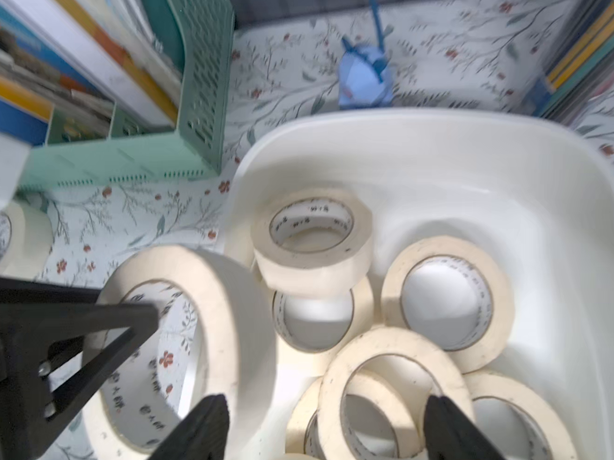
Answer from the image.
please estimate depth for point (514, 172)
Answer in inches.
It's about 12.5 in away.
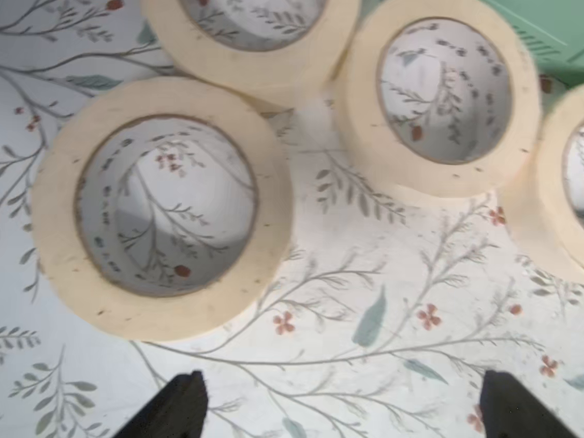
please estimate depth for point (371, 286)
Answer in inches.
It's about 8.1 in away.
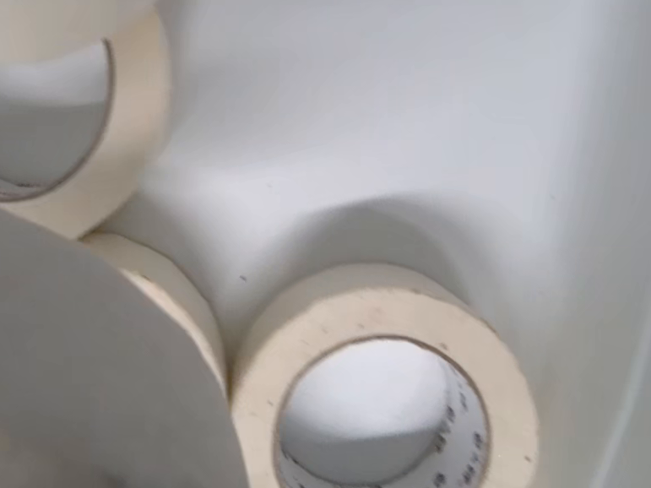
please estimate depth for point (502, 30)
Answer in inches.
It's about 9.6 in away.
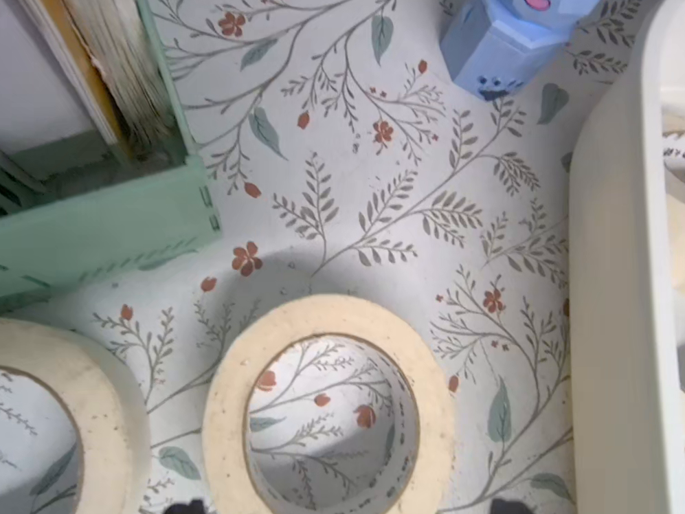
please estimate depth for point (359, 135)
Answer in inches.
It's about 10.7 in away.
